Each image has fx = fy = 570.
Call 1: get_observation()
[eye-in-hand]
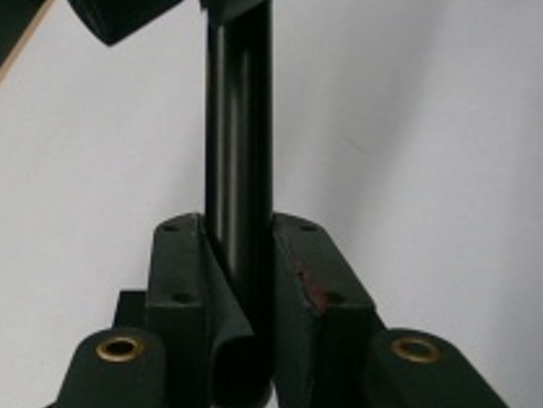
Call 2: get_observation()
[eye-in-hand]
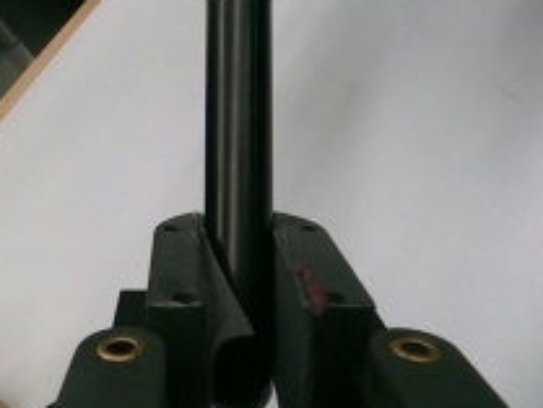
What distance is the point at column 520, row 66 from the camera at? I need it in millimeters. Approx. 222 millimeters.
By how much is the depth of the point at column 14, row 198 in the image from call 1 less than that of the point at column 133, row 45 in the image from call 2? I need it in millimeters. 68 millimeters.
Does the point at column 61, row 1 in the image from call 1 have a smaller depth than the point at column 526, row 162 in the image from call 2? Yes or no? No.
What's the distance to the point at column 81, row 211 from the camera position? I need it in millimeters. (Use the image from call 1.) Approx. 279 millimeters.
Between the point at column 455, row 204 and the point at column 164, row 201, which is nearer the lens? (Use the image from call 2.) The point at column 455, row 204.
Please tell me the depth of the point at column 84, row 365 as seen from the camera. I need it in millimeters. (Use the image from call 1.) Approx. 64 millimeters.
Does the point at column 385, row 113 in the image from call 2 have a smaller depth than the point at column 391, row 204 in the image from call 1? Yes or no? No.
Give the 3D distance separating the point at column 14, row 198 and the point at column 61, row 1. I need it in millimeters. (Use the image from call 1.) Approx. 274 millimeters.
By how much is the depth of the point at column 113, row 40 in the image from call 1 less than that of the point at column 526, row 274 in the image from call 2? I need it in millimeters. 47 millimeters.
